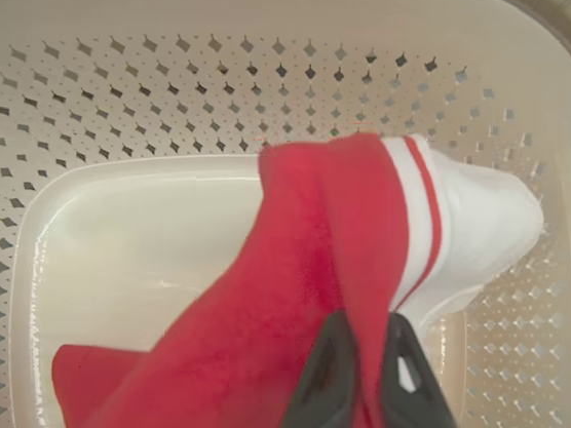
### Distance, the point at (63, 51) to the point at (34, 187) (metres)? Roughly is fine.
0.09m

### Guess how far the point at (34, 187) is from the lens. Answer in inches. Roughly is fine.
10in

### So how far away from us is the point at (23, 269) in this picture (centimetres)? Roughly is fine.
26cm

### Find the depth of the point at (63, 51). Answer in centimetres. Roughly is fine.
19cm

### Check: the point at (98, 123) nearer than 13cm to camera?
nope

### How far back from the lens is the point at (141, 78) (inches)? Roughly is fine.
8in

